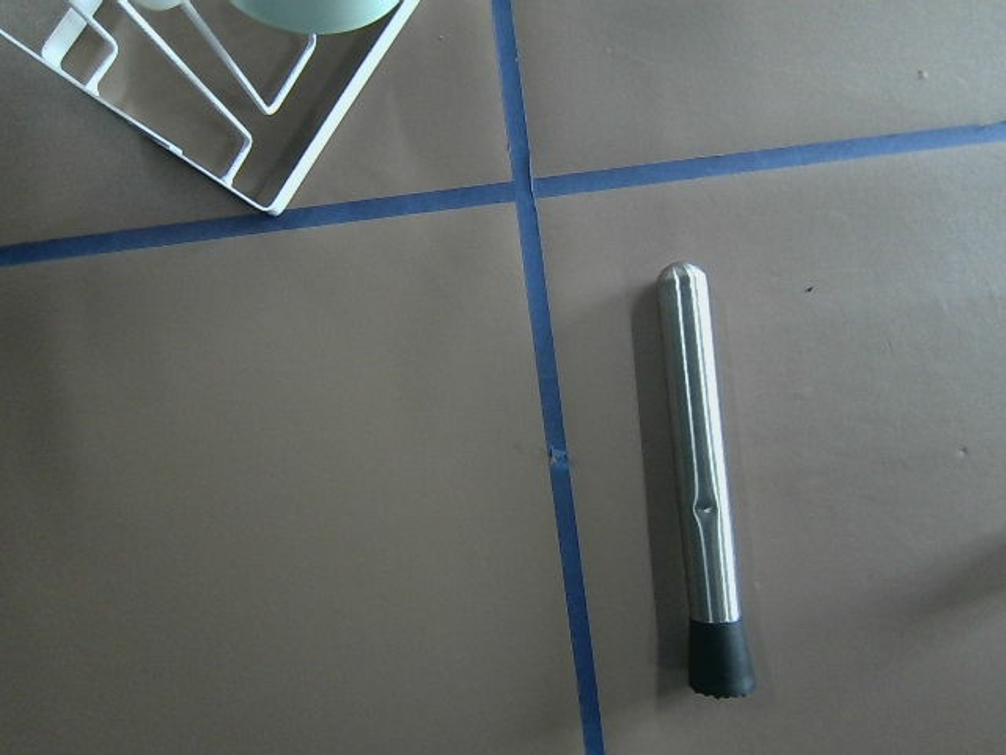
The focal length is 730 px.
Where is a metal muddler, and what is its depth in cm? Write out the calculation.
Location: (720, 672)
Edge pixels: (688, 263), (722, 696)
Span in pixels = √((722 - 688)² + (696 - 263)²) = 434 px
True span ≈ 20.8 cm
Depth = focal length × true span / span in pixels = 730 × 20.8 / 434 = 35.0 cm
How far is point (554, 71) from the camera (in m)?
0.360
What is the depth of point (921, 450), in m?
0.371
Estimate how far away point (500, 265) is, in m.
0.362
